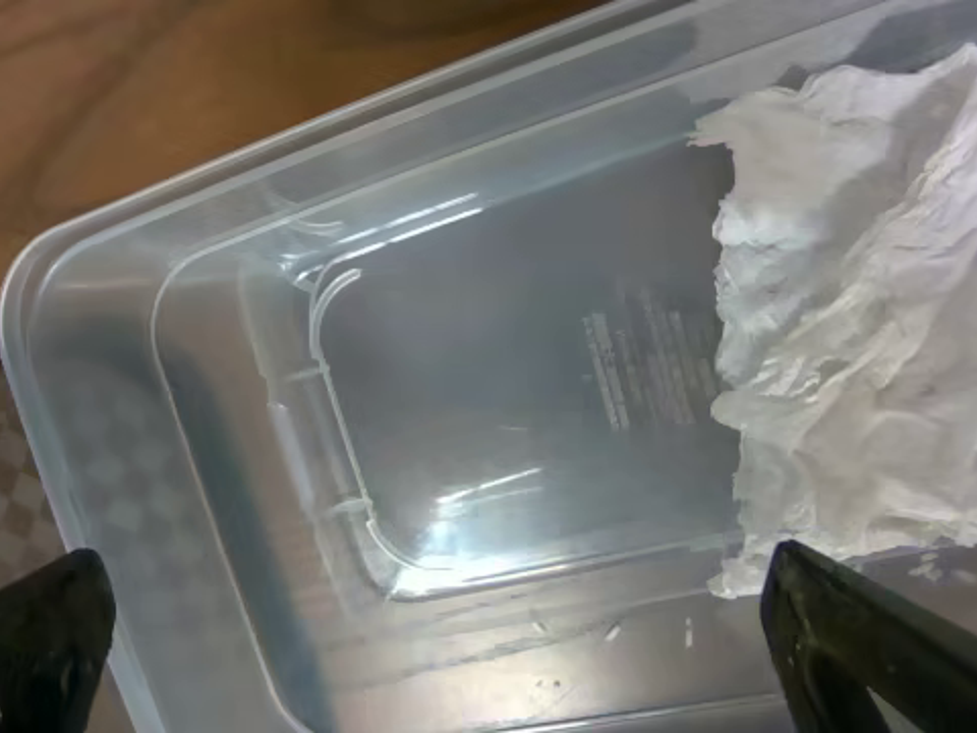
Could you tell me how far to the left or right the white napkin at (880, 306) is from the fingers, in meters? Round it.
Roughly 0.10 metres right.

I'm the arm. In my wrist camera, how far is the white napkin at (880, 306) above or below where I'm pointing, in meters? Round it.
0.02 metres up in the wrist view.

